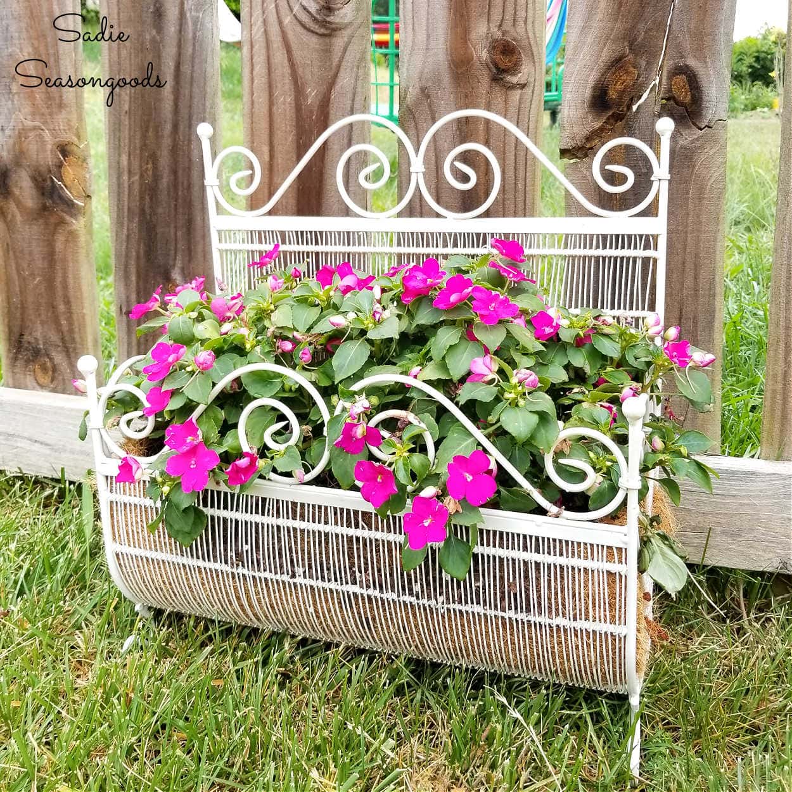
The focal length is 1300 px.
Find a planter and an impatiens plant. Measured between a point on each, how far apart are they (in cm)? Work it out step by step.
Planter: at (360, 553), depth ≈ 98.9 cm
Impatiens plant: at (403, 358), depth ≈ 98.7 cm
Gap across the image ≈ 15.2 cm
Depth gap = 98.9 - 98.7 = 0.2 cm
Straight-line distance = √(gap across the image² + depth gap²) = √(15.2² + 0.2²) = 15.2 cm
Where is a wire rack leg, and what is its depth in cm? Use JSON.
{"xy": [634, 738], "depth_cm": 99.4}
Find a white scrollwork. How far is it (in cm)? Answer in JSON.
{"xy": [374, 422], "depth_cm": 92.4}
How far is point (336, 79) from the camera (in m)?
1.187
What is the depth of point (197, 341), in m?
1.012
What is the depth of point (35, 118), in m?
1.303
